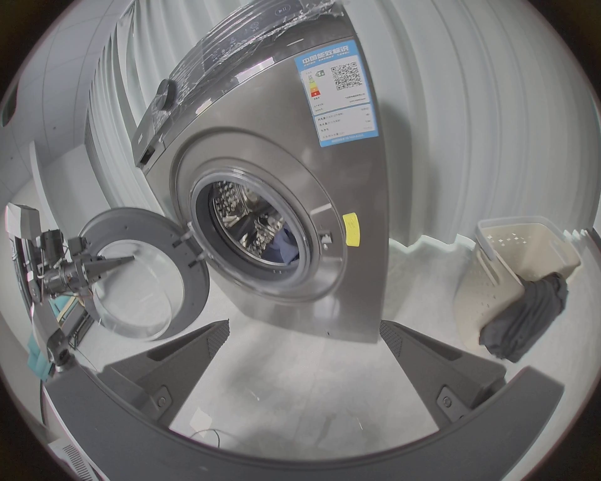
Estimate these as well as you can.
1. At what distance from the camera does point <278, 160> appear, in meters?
around 0.213 meters
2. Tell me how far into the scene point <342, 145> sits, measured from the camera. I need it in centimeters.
around 16.9 centimeters
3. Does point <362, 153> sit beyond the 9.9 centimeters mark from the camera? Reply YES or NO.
YES
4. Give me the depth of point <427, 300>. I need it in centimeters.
around 53.2 centimeters
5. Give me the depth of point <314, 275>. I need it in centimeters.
around 34.4 centimeters
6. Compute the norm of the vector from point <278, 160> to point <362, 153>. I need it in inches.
around 4.4 inches
